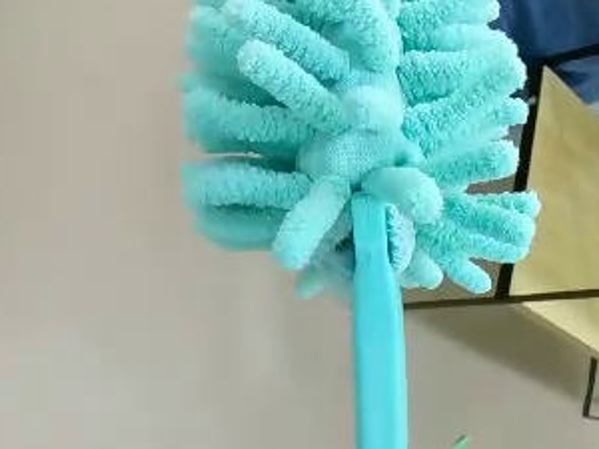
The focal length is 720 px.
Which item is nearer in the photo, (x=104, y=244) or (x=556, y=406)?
(x=104, y=244)

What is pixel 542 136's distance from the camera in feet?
1.772

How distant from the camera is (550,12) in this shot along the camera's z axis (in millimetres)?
804

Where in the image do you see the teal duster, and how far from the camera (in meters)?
(350, 58), 0.148 meters

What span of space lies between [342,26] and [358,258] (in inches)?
1.88

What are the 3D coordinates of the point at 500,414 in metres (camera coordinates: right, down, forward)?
(0.210, 0.196, 0.718)

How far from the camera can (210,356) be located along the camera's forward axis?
525 millimetres

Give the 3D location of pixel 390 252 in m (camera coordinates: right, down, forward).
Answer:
(0.018, 0.006, 0.146)

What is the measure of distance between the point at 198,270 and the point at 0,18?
231mm

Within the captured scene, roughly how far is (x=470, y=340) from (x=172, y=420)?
0.333 meters

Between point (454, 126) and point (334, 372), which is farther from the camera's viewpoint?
point (334, 372)

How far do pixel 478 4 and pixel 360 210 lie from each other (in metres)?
0.059

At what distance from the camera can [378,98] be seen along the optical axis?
0.140 m

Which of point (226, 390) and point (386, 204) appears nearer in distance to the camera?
point (386, 204)

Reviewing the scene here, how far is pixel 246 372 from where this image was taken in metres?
0.542

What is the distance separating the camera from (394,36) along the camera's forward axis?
149 mm

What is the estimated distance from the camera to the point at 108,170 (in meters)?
0.496

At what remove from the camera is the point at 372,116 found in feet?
0.461
